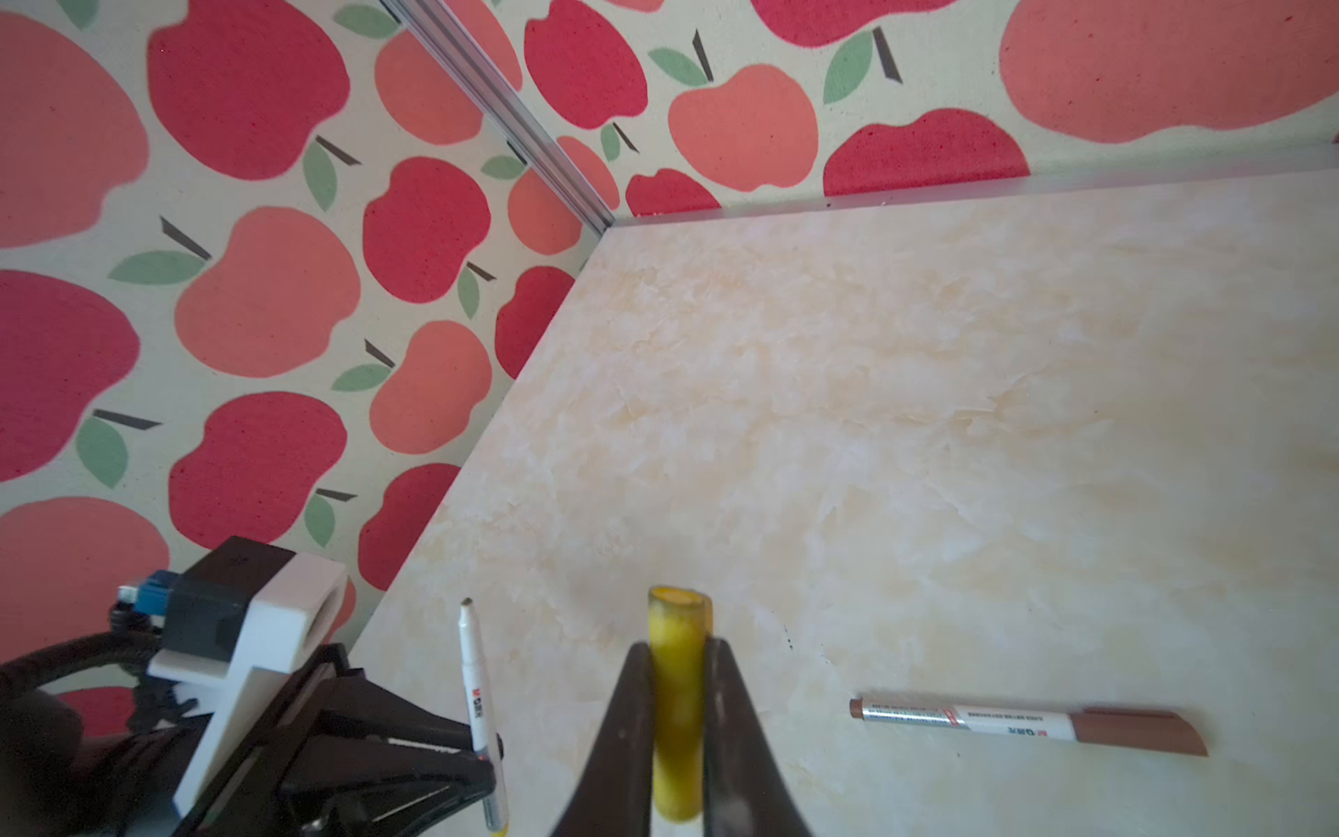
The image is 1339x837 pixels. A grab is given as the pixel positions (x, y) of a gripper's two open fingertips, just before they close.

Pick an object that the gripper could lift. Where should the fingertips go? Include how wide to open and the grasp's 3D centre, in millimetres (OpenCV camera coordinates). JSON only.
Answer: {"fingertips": [[1060, 676], [1093, 782]], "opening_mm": 39, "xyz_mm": [186, 144, 218]}

